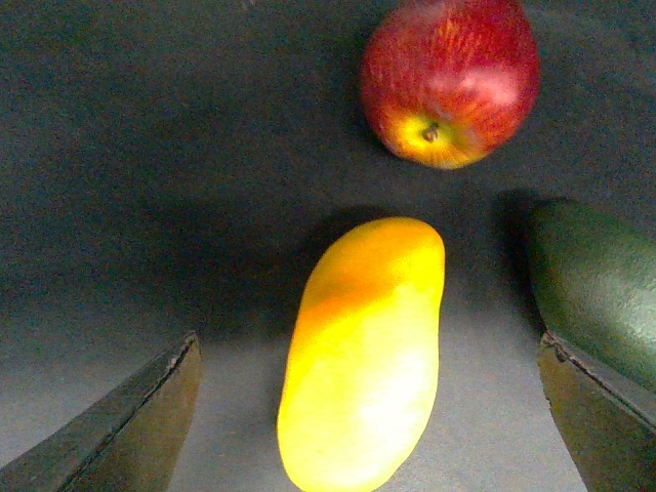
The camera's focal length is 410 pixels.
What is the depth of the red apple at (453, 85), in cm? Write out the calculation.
True size ≈ 6.8 cm
Endpoints: (361, 85), (539, 85)
Size in pixels = 539 − 361 = 178 px
Distance from the camera = focal length × true size ÷ size in pixels = 410 × 6.8 ÷ 178 = 15.7 cm
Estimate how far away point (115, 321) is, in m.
0.179
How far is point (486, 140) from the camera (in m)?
0.160
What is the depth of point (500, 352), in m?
0.194
